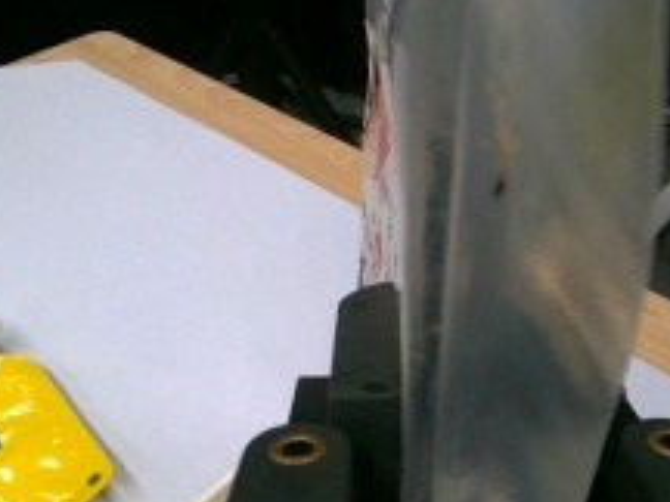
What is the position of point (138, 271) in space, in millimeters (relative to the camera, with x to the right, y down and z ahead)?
(-123, 13, 436)

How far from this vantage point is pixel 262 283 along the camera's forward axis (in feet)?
1.386

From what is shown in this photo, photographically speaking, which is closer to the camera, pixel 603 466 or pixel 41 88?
pixel 603 466

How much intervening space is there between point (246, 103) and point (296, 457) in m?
0.571

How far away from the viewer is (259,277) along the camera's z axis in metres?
0.426

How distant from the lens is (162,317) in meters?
0.404

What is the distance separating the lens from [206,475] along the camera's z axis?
12.72 inches

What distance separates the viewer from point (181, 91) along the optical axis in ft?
2.097

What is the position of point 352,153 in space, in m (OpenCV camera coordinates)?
(0.015, -0.078, 0.547)

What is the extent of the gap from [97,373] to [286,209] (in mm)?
170

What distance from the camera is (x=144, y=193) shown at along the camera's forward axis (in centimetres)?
49.9

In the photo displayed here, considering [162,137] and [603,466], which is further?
[162,137]

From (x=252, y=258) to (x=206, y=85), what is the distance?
27.1cm

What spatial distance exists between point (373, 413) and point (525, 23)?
4.7cm

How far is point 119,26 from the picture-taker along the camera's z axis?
1459 millimetres

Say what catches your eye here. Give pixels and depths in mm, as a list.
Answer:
- bag (513,230): 55 mm

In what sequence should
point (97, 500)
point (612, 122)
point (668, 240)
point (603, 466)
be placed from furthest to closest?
point (668, 240) → point (97, 500) → point (603, 466) → point (612, 122)

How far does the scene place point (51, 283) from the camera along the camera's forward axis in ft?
1.417
